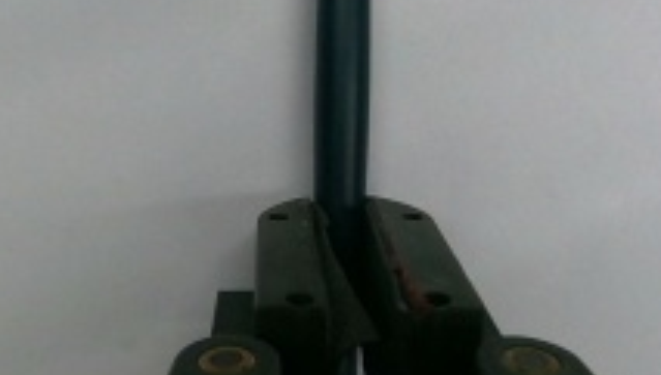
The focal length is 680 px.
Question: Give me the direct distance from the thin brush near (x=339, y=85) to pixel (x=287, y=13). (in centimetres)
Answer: 1.4 cm

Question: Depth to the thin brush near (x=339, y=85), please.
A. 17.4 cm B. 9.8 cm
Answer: B

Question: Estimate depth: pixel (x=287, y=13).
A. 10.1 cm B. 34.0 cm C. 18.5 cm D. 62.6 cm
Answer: A

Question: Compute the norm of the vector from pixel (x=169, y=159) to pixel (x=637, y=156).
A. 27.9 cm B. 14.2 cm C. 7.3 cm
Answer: C

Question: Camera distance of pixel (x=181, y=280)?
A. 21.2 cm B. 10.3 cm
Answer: B

